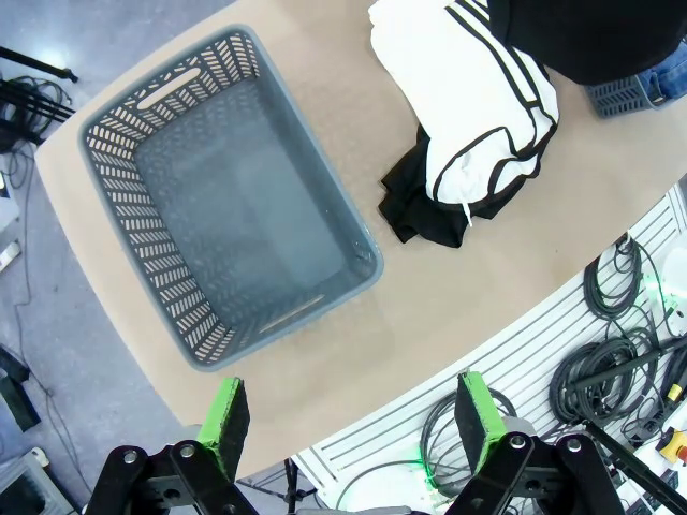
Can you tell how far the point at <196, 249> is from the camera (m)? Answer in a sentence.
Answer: Seen from the camera, the point at <196, 249> lies at a depth of 0.476 meters.
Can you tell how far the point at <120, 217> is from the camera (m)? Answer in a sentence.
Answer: Seen from the camera, the point at <120, 217> lies at a depth of 0.366 meters.
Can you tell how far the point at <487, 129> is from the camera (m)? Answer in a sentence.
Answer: Seen from the camera, the point at <487, 129> lies at a depth of 0.418 meters.
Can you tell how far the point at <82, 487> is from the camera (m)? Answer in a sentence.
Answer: Seen from the camera, the point at <82, 487> lies at a depth of 1.373 meters.
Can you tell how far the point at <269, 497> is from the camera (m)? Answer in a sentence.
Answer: Seen from the camera, the point at <269, 497> lies at a depth of 1.366 meters.
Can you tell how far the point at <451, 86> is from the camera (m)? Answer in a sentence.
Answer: Seen from the camera, the point at <451, 86> lies at a depth of 0.431 meters.
